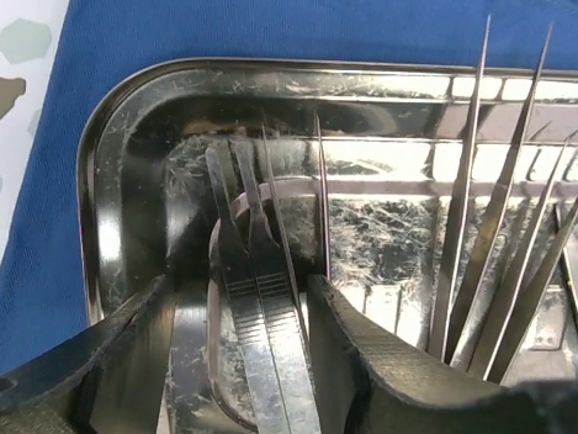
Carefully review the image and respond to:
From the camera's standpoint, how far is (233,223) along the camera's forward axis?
150 mm

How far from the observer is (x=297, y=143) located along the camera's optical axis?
0.145 m

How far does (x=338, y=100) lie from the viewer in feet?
0.458

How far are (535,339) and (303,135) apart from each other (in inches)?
4.32

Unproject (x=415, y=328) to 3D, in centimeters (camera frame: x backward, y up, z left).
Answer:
(-16.8, -3.8, -4.3)

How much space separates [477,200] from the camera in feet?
0.515

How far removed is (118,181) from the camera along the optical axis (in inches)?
5.49

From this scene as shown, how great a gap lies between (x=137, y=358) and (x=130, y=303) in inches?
0.81

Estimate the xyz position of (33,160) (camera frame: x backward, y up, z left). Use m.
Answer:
(-0.134, 0.016, 0.073)

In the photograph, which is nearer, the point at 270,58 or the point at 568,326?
the point at 270,58

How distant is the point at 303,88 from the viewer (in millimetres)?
137

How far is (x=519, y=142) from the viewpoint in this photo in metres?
0.152

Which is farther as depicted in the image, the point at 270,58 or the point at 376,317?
the point at 376,317

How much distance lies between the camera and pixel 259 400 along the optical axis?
0.161 metres

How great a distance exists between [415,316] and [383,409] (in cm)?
10.8

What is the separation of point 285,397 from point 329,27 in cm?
11.7

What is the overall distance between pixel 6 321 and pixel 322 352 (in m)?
0.103

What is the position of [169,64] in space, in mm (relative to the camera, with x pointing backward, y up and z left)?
(-131, 42, 33)

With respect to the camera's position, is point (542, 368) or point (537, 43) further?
point (542, 368)

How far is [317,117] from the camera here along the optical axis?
0.465 feet

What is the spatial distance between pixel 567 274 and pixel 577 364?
3.6cm
